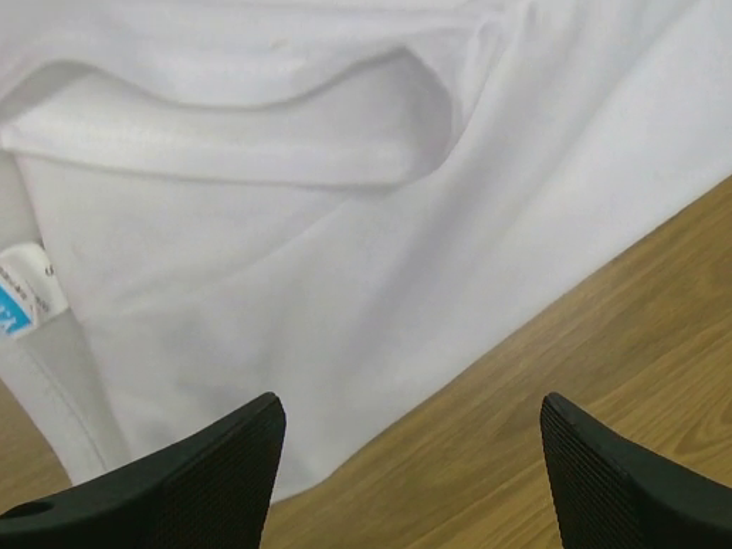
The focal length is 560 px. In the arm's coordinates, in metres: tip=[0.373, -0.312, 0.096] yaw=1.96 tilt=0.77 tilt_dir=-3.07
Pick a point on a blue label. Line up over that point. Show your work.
Blue label: pixel (7, 298)
Going straight down, the gripper lands at: (360, 355)
Offset right in the picture ≈ -0.119 m
Offset up in the picture ≈ 0.026 m
Picture right, in the arm's axes = (cos(yaw), sin(yaw)) = (cos(1.96), sin(1.96)) = (-0.379, 0.925)
Picture up, in the arm's axes = (-sin(yaw), cos(yaw)) = (-0.925, -0.379)
Move = offset right × picture right + offset up × picture up = -0.119 × (-0.379, 0.925) + 0.026 × (-0.925, -0.379) = (0.021, -0.120) m
Target = tip + move = (0.373, -0.312) + (0.021, -0.120) = (0.394, -0.432) m
Distance to move = √(0.021² + (-0.120)²) = 0.122 m
Lined up before the move (within 0.02 m)? 0.122 ≥ 0.02, so no
